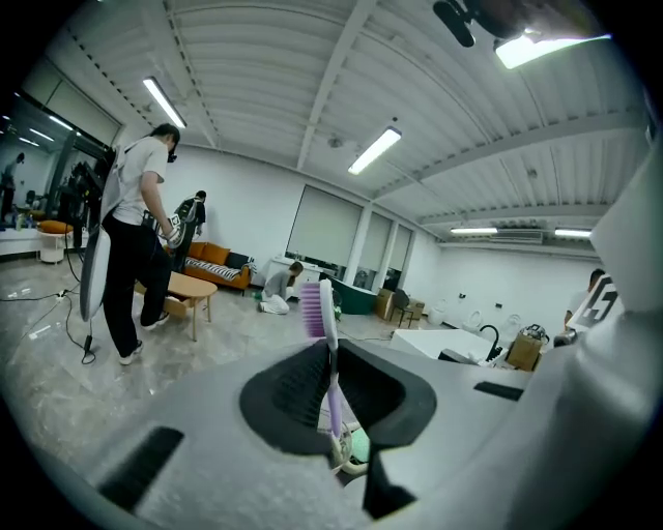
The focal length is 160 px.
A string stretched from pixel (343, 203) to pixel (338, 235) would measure 85 centimeters.
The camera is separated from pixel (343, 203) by 384 centimeters.
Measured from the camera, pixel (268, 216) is 325 centimeters away.
